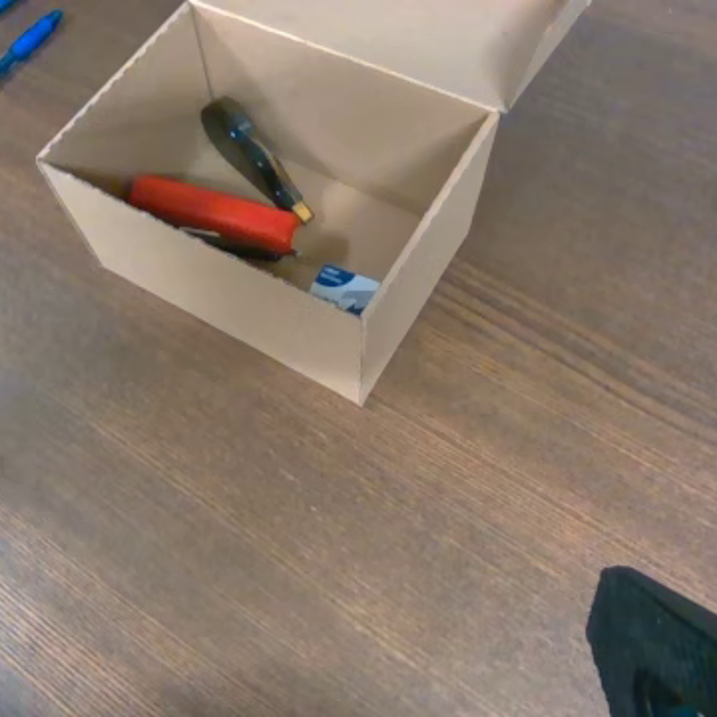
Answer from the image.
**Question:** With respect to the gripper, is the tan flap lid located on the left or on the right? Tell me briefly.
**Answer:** Right.

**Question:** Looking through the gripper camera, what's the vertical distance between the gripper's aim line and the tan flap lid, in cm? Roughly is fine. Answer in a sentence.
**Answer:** The tan flap lid is 8 centimetres up.

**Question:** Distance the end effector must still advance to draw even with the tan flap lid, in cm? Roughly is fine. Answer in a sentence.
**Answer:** The tan flap lid is 31 centimetres ahead.

